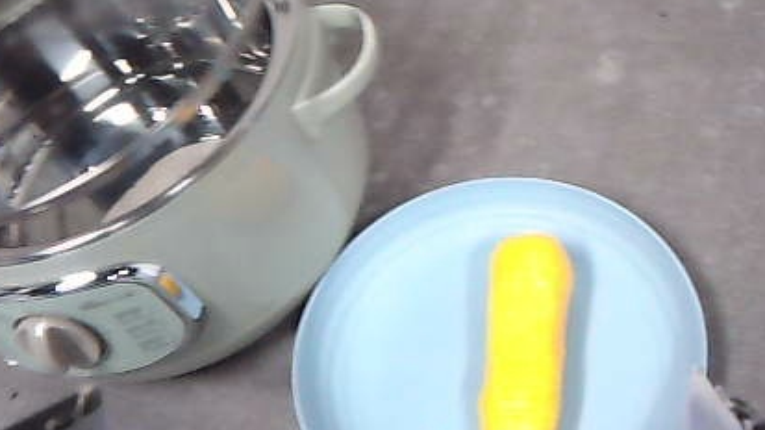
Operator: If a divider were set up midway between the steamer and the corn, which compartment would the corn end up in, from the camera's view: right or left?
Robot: right
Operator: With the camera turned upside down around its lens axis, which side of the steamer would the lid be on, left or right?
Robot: right
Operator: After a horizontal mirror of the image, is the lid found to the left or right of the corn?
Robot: right
